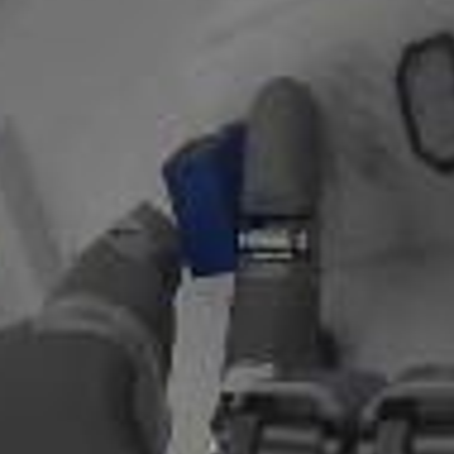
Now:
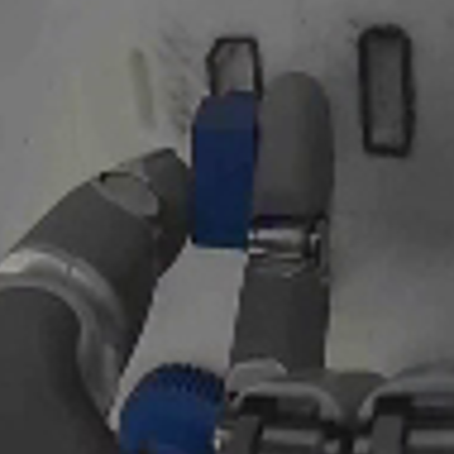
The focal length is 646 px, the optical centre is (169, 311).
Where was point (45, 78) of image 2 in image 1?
hidden
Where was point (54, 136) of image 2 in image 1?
hidden
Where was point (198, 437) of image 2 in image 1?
out of view
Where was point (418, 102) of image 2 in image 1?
out of view
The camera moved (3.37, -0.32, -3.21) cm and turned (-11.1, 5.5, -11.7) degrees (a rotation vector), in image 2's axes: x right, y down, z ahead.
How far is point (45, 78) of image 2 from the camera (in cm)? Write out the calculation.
In image 1: hidden, so can't triangulate
Depth by eye ≈ 18.5 cm
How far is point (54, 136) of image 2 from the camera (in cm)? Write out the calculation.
In image 1: hidden, so can't triangulate
Depth by eye ≈ 19.3 cm
